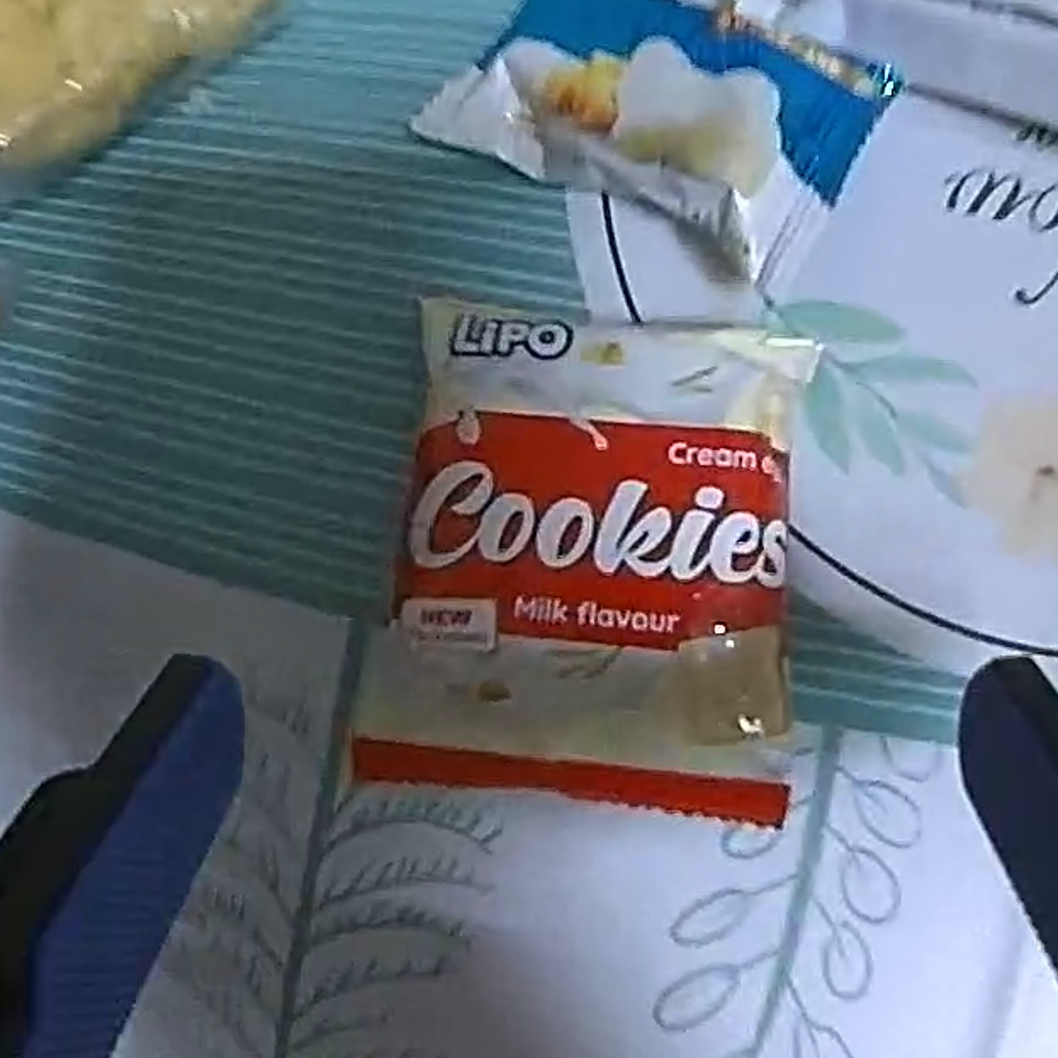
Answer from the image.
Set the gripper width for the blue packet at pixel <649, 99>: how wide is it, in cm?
3.6 cm

